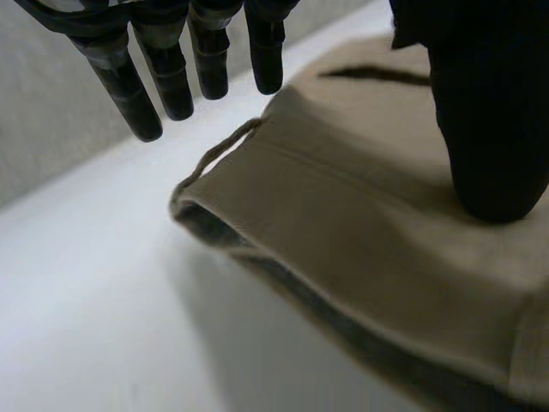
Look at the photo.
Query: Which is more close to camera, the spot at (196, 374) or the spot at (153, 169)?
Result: The spot at (196, 374)
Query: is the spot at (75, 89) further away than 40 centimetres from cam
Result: Yep
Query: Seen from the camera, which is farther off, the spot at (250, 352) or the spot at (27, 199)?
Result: The spot at (27, 199)
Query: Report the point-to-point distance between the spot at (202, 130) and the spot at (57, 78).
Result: Approximately 23 centimetres
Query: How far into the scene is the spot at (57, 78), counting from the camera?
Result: Approximately 52 centimetres
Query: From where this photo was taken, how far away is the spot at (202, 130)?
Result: Approximately 53 centimetres
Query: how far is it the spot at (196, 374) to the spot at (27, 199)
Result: Approximately 44 centimetres
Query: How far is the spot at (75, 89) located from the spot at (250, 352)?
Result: Approximately 50 centimetres
